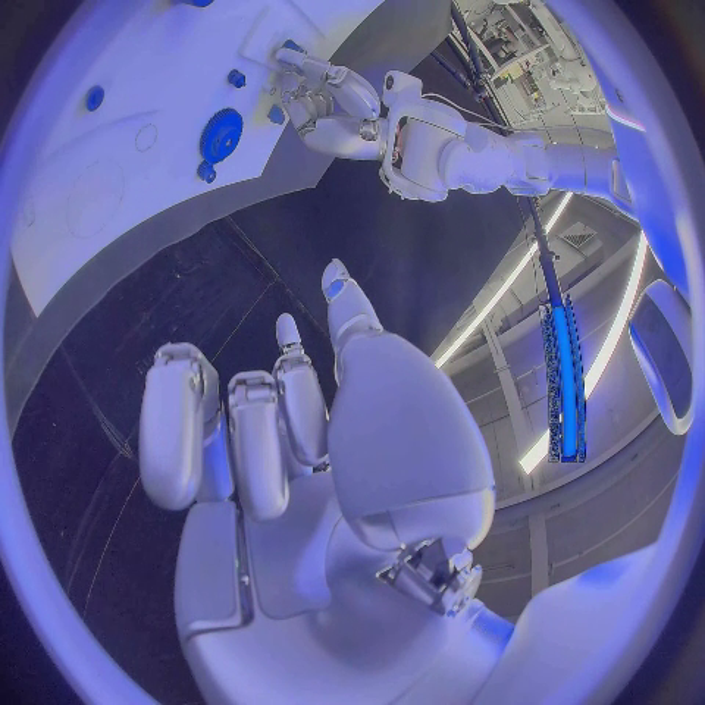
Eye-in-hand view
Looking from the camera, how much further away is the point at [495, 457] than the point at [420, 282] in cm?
~89.4 centimetres

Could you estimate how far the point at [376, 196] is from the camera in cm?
~86.1 centimetres

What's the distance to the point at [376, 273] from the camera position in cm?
~106.3 centimetres

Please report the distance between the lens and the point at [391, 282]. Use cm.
~109.9 centimetres

